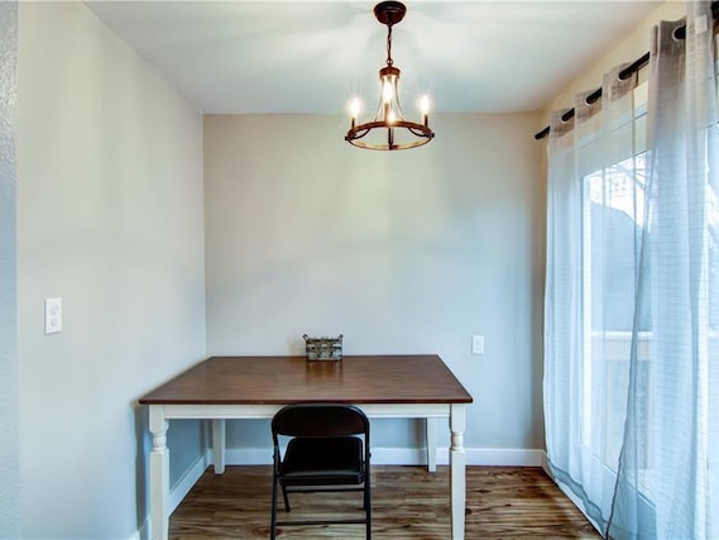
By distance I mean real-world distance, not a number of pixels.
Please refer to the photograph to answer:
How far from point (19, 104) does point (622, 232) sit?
88.9 inches

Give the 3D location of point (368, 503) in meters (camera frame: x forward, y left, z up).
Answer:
(1.81, -0.04, -1.05)

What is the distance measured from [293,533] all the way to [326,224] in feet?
5.73

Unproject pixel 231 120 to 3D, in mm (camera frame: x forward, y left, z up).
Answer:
(2693, 846, 990)

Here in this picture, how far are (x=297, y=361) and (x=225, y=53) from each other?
1.74 m

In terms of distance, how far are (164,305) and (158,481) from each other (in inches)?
33.5

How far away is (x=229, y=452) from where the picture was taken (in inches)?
107

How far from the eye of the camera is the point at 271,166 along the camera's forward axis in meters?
2.68

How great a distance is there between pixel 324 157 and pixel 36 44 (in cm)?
156

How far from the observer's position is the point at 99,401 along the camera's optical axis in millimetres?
1630

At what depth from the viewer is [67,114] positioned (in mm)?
1481

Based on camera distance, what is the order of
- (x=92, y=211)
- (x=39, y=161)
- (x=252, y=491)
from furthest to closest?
(x=252, y=491) → (x=92, y=211) → (x=39, y=161)

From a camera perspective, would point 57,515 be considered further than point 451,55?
No

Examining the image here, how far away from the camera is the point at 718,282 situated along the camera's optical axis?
1.24m

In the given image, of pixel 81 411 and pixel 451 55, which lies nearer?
pixel 81 411

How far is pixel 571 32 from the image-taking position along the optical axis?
1.74 meters

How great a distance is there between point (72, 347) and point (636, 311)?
6.97 ft

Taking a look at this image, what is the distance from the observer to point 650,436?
1506 millimetres

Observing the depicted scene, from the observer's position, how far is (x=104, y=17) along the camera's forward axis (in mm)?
1656

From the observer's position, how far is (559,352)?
2.19 metres

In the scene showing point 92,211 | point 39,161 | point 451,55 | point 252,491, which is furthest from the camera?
point 252,491

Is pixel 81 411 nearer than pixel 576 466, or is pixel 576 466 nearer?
pixel 81 411

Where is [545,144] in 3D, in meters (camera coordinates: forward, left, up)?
(2.59, -1.21, 0.81)
